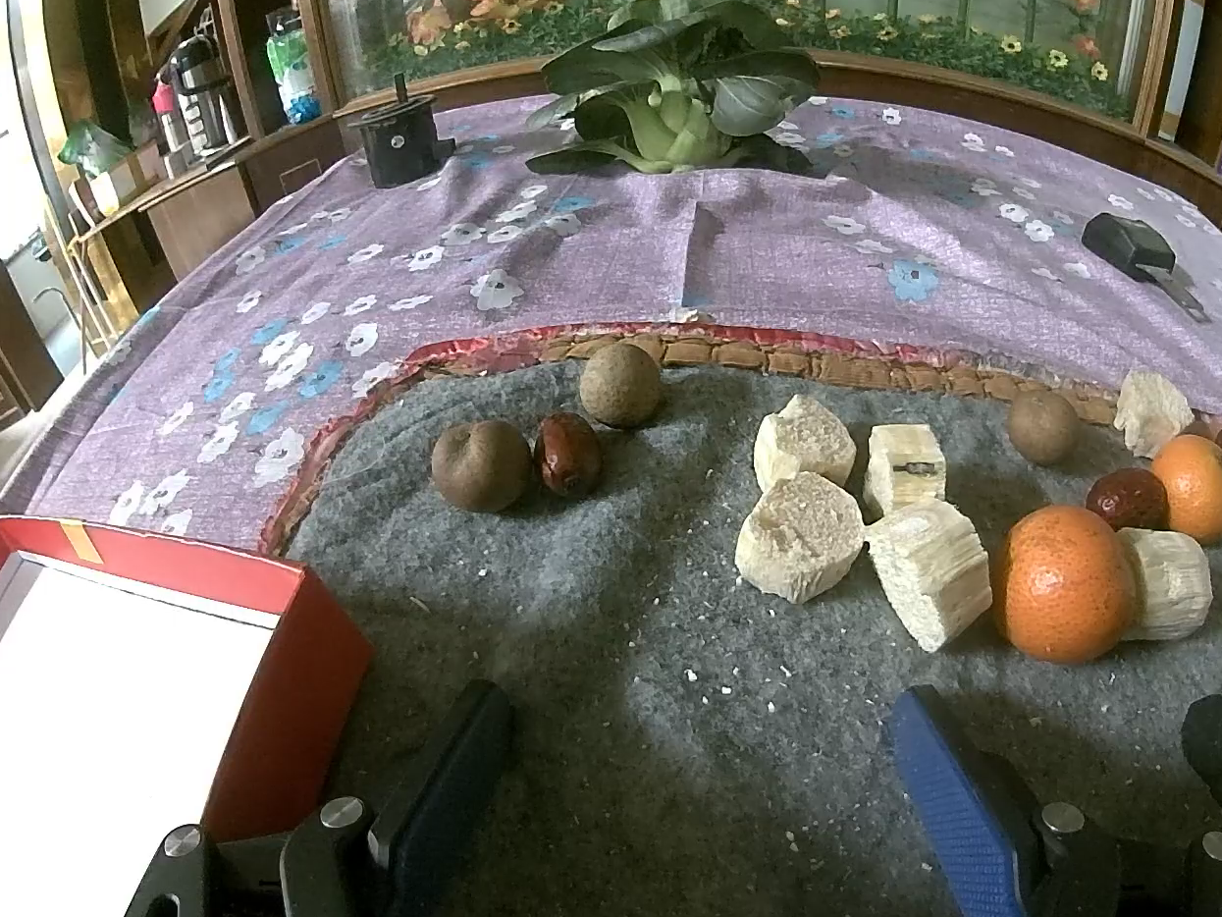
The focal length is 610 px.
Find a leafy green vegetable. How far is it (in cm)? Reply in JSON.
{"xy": [660, 92], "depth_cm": 26.5}
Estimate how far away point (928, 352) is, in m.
0.181
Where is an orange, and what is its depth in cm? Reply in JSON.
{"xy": [1063, 580], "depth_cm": 10.4}
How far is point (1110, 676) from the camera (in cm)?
11.9
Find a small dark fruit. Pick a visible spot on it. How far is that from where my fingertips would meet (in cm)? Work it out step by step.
Where the fingertips would meet: at (697, 703), depth: about 13.1 cm
Small dark fruit: at (567, 452), depth: about 14.0 cm
Forward = object depth - fingertip depth = 14.0 - 13.1 = 0.9 cm
Right of the fingertips: about -3.1 cm
Down from the fingertips: about -5.7 cm
Straight-line distance = sqrt(forward^2 + right^2 + down^2) = sqrt(0.9^2 + (-3.1)^2 + (-5.7)^2) = 6.6 cm
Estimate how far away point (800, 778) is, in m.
0.109
